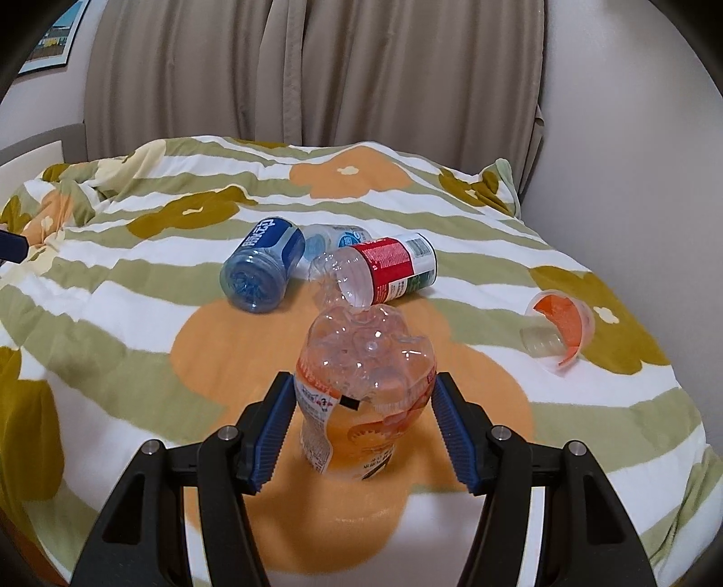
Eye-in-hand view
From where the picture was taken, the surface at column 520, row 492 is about 4.9 centimetres away.
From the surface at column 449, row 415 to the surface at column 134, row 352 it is 22.4 centimetres.
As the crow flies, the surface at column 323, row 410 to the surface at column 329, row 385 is 1.0 centimetres.
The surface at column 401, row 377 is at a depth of 9.7 centimetres.
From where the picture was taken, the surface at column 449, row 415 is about 8.8 centimetres away.
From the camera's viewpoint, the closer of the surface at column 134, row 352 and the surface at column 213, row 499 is the surface at column 213, row 499.
